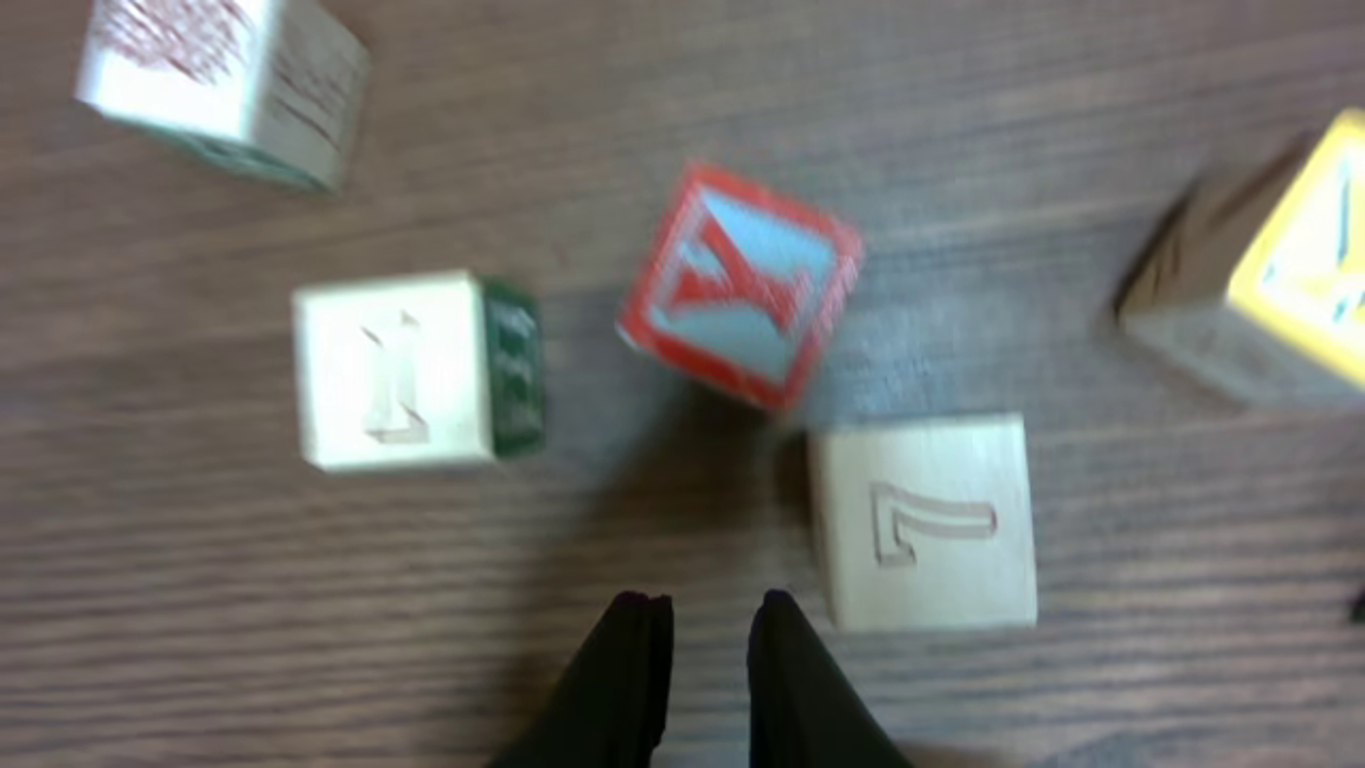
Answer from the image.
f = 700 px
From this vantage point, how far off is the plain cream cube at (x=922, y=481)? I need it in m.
It's 0.102 metres away.

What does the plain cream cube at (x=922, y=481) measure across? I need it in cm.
Just about 3.1 centimetres.

